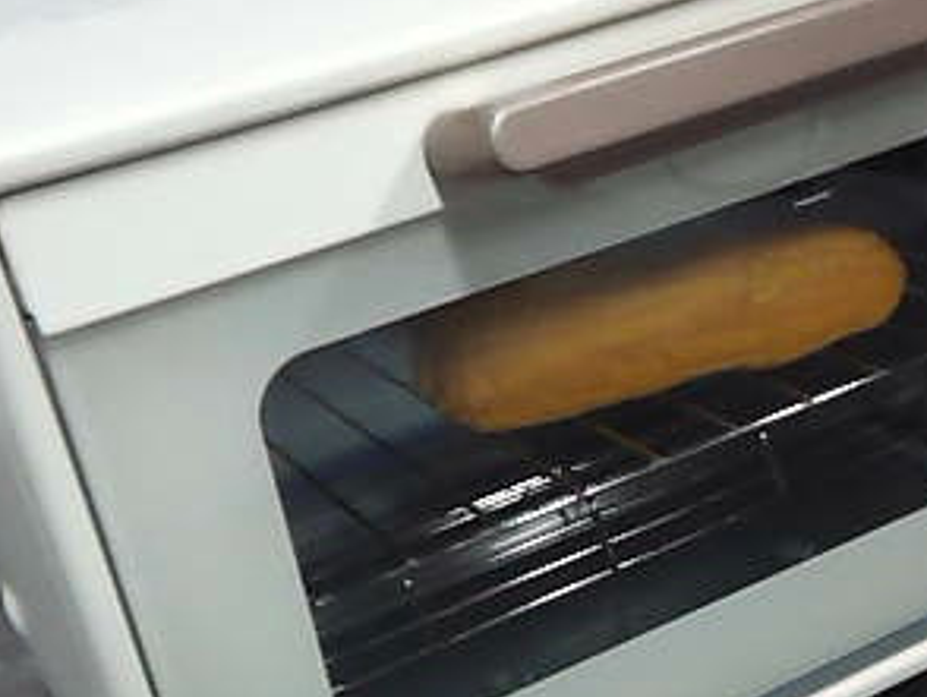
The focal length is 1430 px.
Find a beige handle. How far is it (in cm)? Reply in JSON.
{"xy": [764, 55], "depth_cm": 24.0}
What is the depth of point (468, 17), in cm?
25.0
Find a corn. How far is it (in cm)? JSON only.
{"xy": [666, 326], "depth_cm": 36.5}
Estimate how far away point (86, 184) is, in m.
0.23
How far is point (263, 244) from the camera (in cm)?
24.1
